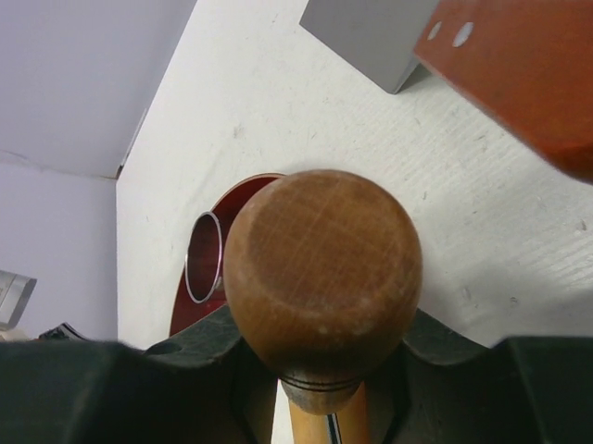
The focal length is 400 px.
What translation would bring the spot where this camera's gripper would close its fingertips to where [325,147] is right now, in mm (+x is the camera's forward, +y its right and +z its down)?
(115, 10, -67)

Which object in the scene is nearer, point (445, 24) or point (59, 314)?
point (445, 24)

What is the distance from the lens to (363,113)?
23.6cm

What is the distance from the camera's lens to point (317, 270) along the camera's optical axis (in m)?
0.064

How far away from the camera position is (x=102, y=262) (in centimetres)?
79.8

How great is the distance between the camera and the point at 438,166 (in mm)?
186

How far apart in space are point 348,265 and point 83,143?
853 mm

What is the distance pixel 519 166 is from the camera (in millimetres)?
153

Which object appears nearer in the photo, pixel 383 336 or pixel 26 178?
pixel 383 336

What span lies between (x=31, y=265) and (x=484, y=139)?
2.594 ft

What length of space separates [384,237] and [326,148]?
0.672 ft

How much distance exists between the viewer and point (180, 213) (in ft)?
1.630

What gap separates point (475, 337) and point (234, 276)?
0.132 meters

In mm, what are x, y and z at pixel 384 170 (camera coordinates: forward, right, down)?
(217, 48, -28)

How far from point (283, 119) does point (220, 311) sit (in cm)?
24.0

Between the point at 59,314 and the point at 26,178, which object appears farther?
the point at 26,178

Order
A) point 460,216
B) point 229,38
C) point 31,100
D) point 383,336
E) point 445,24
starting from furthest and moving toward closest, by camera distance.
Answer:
1. point 31,100
2. point 229,38
3. point 460,216
4. point 445,24
5. point 383,336

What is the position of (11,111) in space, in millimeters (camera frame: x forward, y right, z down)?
(700, -468, -183)

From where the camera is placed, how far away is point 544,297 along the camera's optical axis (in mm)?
140

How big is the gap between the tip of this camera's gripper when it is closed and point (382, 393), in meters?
0.069

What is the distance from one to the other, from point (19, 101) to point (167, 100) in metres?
0.269

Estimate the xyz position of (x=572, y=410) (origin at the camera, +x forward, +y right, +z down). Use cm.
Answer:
(2.8, 2.1, 1.4)

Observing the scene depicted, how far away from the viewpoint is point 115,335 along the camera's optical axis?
74.5 centimetres

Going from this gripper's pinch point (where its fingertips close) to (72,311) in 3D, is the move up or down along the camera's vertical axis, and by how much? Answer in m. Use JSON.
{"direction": "down", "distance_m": 0.138}

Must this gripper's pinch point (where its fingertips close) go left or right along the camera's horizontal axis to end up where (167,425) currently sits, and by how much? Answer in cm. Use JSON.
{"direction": "left", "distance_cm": 2.5}

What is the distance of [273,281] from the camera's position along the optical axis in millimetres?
65

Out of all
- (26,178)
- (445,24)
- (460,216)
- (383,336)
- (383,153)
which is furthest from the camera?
(26,178)
